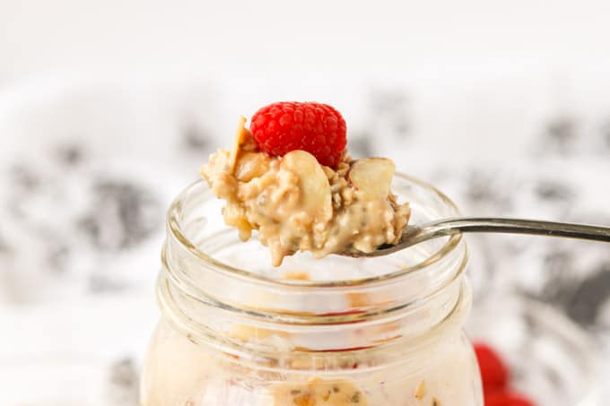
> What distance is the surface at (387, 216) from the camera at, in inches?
11.7 in.
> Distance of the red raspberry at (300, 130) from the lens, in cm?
30.1 cm.
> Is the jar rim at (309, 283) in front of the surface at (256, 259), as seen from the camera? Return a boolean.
True
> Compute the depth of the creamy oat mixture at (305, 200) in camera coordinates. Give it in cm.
29.5 cm.
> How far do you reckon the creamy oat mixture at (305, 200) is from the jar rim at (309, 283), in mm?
22 mm.
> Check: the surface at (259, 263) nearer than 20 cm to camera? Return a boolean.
False
